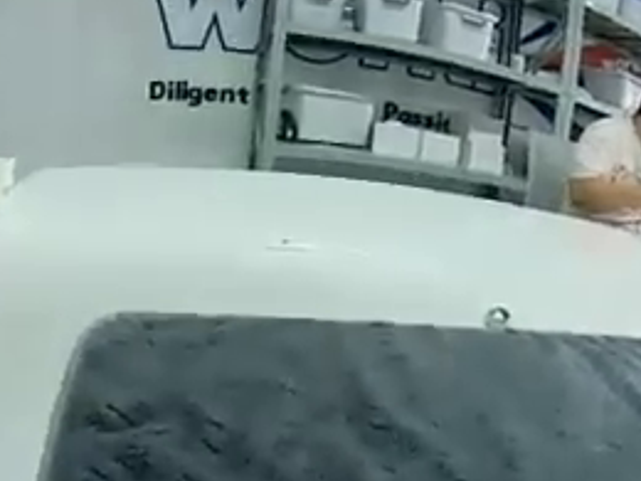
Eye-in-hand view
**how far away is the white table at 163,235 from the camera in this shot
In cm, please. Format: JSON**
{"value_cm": 62}

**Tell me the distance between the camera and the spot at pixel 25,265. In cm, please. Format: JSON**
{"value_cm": 48}

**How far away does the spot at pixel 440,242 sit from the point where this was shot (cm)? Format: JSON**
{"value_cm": 77}

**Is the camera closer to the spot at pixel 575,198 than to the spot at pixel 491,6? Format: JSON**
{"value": true}

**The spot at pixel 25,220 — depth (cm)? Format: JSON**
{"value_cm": 64}

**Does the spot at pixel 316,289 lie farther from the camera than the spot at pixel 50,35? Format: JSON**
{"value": false}

